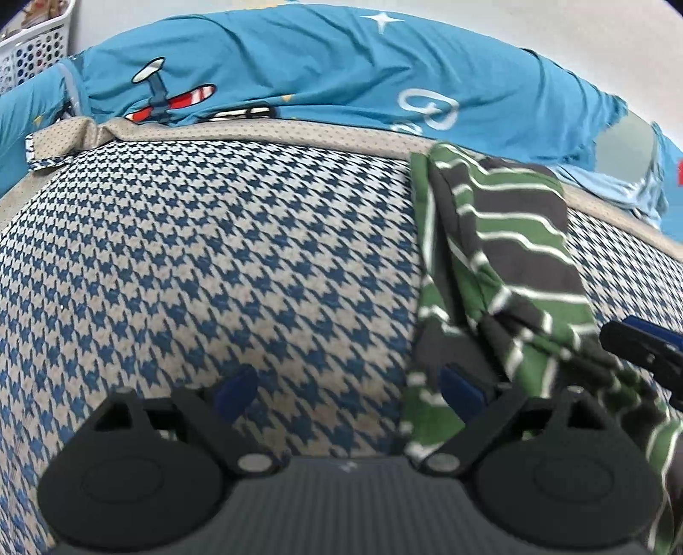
Depth reading at pixel 307,443? A rough figure will do. -> 6 inches
Distance of pixel 338,129 relative to the teal quilt at 299,64? A rough figure will do. -> 4 inches
Of the two, the teal quilt at 299,64 and the blue-and-cream houndstooth cover at 205,265, which one is farther back? -> the teal quilt
How far is pixel 553,343 from where the picture was taken? A rough figure will do. -> 7 inches
Give the depth of pixel 252,345 relative to the camera. A rough figure will do. -> 8 inches
